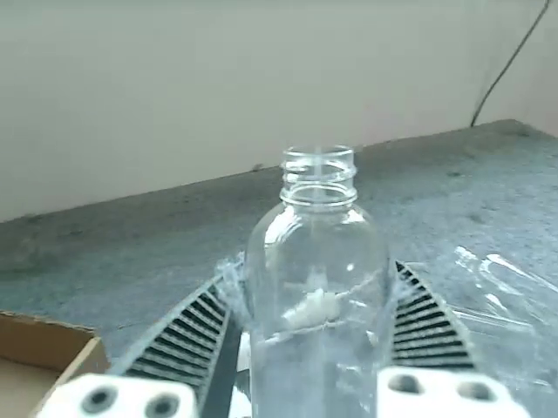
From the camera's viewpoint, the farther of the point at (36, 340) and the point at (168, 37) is the point at (168, 37).
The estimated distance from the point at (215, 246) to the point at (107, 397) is 299 millimetres.
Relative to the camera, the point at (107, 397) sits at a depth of 73 millimetres.
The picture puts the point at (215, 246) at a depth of 370 millimetres.
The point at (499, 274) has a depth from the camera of 328 millimetres.
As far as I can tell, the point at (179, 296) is 314 millimetres from the camera.
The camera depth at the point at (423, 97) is 587 millimetres.
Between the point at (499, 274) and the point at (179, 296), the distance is 263 millimetres.
